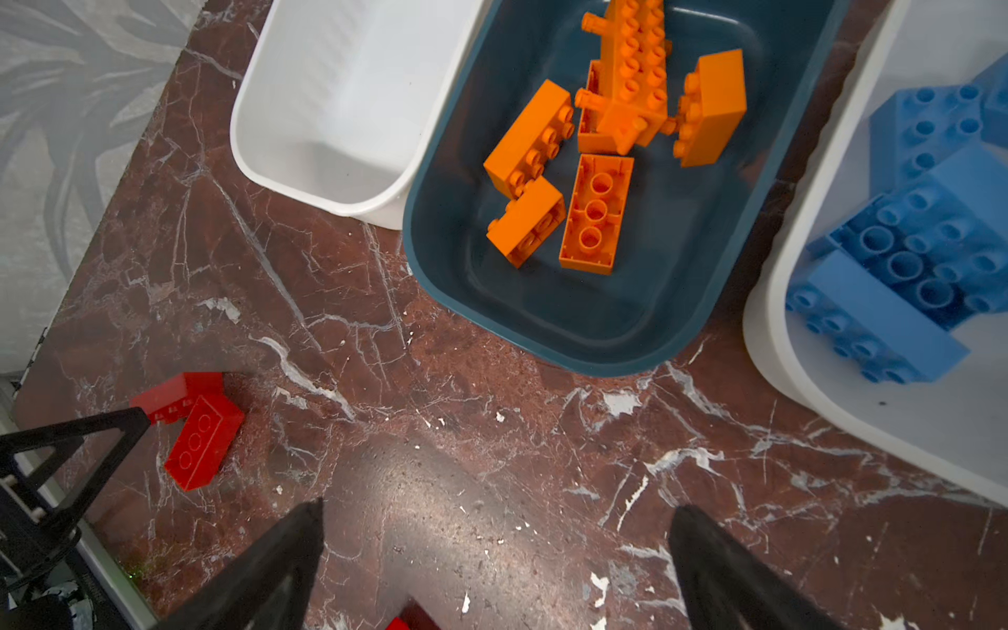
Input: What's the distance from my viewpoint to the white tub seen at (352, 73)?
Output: 31.0 centimetres
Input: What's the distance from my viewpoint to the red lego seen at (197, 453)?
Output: 28.1 centimetres
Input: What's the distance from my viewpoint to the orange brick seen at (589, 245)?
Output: 22.0 centimetres
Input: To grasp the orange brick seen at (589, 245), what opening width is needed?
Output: 3.2 centimetres
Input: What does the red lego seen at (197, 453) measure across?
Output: 3.8 centimetres
